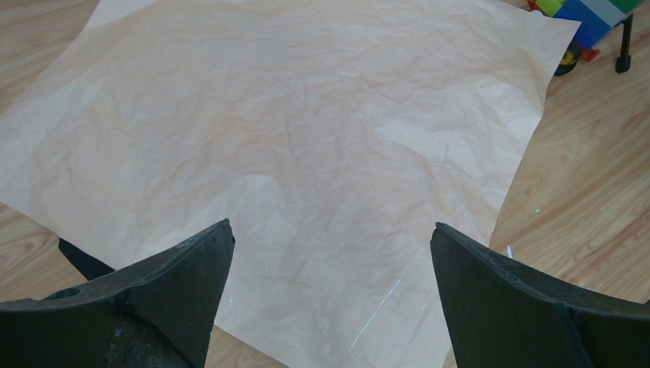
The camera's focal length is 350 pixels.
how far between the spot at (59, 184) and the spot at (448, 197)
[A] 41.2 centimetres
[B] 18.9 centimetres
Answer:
[A]
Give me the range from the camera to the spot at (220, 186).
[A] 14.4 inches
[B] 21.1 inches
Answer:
[A]
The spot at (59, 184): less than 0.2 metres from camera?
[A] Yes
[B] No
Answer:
[B]
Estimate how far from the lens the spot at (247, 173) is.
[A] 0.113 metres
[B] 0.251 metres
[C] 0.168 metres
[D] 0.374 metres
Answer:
[D]
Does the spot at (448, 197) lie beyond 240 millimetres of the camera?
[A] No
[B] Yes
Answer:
[B]
